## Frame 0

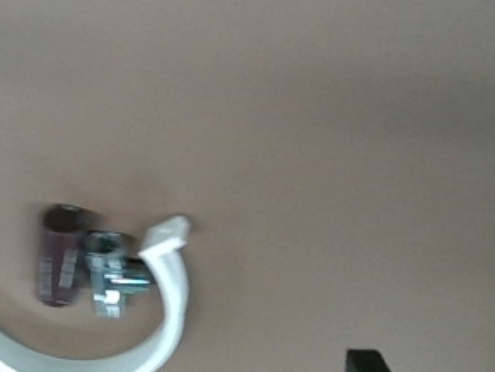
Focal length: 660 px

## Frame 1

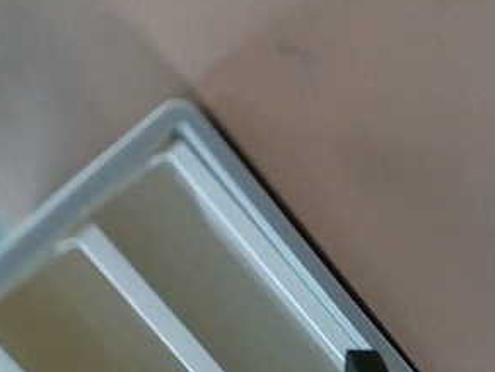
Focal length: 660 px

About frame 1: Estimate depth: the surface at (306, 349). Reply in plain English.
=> The camera is 39.1 cm from the surface at (306, 349).
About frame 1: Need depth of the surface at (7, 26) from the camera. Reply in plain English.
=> It's roughly 42.5 cm from the lens.
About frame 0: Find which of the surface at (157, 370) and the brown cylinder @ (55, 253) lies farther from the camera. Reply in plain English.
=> The surface at (157, 370) is the more distant one.
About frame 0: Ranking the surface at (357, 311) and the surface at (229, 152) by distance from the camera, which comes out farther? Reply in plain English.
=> The surface at (357, 311) is the more distant one.
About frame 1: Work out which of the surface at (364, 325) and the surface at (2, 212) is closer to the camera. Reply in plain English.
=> That's the surface at (364, 325).
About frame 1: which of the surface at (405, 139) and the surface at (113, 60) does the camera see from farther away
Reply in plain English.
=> The surface at (113, 60), I'd say.
